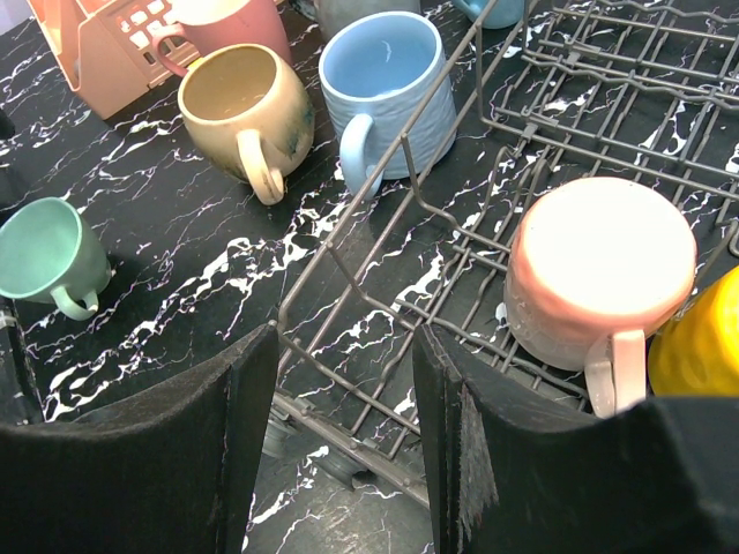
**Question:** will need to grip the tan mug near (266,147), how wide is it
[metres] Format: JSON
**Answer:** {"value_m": 0.111}

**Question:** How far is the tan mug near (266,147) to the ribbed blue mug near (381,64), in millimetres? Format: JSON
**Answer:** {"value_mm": 118}

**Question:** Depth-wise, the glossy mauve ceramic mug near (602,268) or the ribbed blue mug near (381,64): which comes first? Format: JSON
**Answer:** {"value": "glossy mauve ceramic mug"}

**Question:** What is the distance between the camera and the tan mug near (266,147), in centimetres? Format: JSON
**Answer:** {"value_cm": 34.4}

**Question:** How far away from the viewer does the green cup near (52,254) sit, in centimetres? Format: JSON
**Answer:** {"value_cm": 40.2}

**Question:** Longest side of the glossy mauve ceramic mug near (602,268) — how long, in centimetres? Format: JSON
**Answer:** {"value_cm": 11.3}

